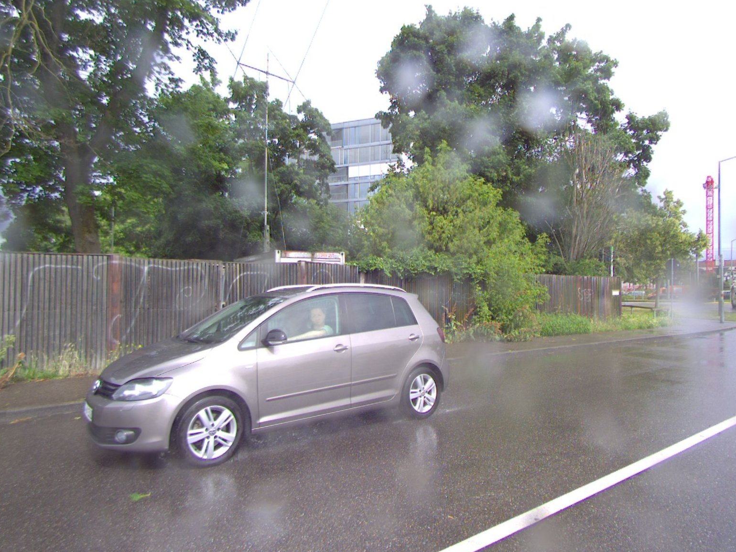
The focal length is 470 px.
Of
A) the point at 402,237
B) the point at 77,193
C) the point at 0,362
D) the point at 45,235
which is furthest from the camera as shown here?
the point at 45,235

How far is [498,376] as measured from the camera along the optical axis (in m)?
14.3

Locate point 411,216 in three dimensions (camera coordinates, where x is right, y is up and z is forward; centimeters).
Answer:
(161, 212, 1759)

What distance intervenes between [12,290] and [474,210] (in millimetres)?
14343

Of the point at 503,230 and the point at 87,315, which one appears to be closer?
the point at 87,315

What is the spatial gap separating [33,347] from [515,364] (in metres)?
11.8

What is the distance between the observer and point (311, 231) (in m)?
33.4

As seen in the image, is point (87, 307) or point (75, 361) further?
point (87, 307)

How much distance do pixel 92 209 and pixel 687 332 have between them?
943 inches

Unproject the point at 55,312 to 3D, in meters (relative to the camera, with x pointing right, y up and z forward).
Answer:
(-5.45, -0.61, 8.10)

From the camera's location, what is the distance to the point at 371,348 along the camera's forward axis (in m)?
5.22

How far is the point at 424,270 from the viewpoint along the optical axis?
42.7 ft

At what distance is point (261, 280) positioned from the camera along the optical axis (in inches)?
409

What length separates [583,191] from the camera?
65.8ft

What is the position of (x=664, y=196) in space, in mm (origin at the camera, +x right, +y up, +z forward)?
(22307, 5781, 35955)

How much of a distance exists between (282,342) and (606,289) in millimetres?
18338

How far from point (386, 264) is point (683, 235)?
1245 inches

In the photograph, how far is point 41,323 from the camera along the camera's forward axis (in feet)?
26.1

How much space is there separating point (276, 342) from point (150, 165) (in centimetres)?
1206

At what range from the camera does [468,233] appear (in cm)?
1581

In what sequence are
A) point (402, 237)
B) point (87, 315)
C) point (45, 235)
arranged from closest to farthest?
point (87, 315) → point (402, 237) → point (45, 235)

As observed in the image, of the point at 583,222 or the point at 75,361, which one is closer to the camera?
the point at 75,361

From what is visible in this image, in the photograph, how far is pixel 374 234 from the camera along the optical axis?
1983 cm
